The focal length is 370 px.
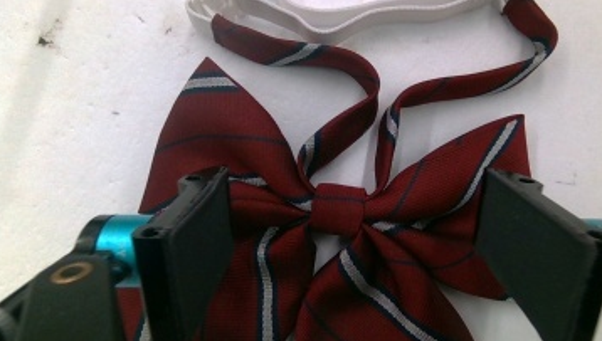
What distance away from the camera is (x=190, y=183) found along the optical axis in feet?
0.284

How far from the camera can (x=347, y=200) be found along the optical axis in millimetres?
109

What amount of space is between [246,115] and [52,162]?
81 millimetres

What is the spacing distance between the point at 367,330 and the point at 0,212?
0.450 feet

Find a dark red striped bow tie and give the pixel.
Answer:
[214,128]

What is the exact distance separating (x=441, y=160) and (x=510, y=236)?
0.119 ft

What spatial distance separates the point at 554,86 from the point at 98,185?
0.167 metres

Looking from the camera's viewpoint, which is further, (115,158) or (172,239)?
(115,158)

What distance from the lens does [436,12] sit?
13.1cm

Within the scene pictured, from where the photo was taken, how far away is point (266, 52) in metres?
0.131

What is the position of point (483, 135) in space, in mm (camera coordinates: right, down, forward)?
(55, -11, 106)

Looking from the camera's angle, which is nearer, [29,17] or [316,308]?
[316,308]

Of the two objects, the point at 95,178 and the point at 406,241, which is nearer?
the point at 406,241

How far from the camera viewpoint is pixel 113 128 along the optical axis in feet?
0.456

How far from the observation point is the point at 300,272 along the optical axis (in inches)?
4.52

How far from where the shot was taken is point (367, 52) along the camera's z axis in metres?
0.133

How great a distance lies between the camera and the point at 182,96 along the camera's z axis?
0.123 meters

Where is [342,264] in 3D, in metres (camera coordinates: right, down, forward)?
(0.013, 0.028, 0.110)
